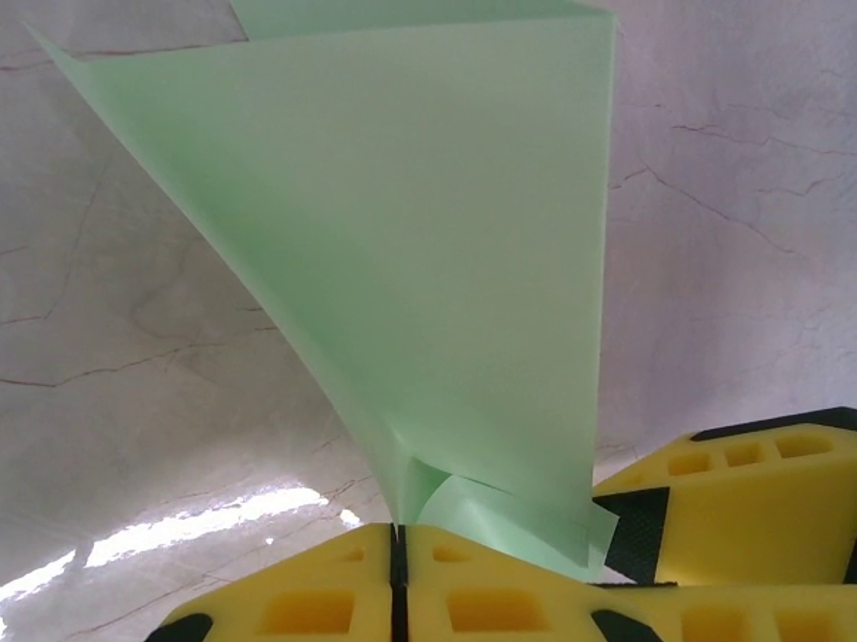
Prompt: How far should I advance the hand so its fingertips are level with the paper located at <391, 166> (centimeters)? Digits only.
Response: 5.9

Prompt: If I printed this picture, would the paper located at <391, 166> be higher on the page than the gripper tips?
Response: yes

